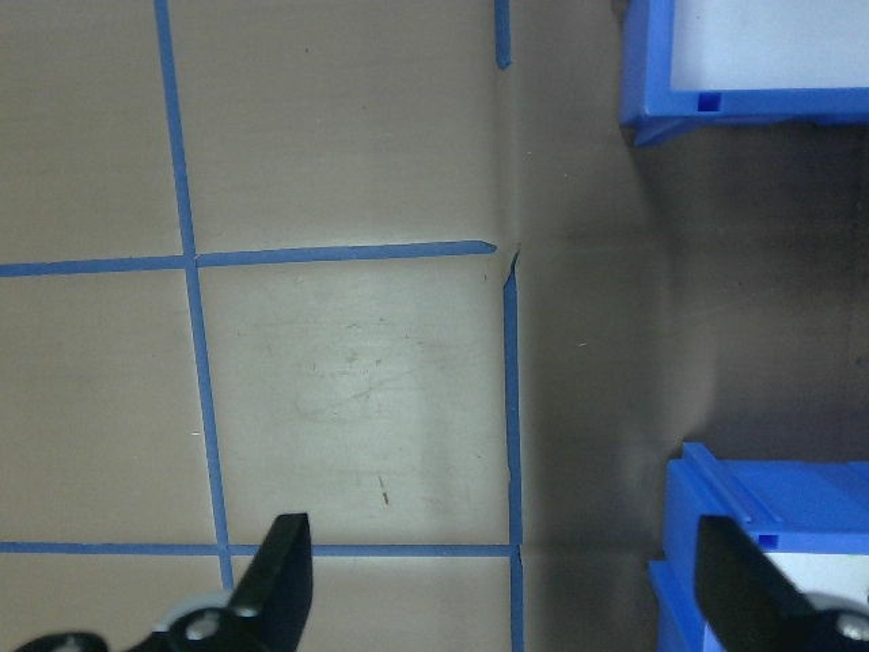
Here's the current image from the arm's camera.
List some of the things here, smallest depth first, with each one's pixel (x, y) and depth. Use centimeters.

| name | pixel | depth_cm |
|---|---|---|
| blue plastic bin | [656, 110] | 31.4 |
| blue plastic bin | [786, 507] | 37.9 |

